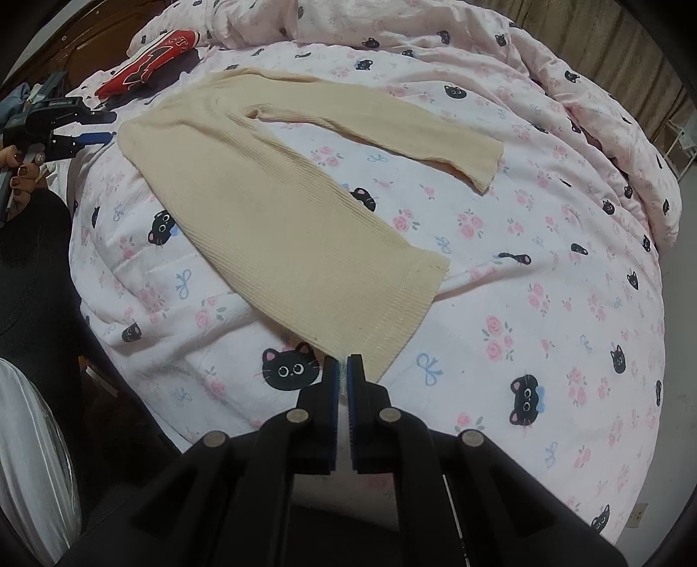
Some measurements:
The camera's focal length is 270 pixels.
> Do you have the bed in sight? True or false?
true
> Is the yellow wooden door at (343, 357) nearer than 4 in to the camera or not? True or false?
not visible
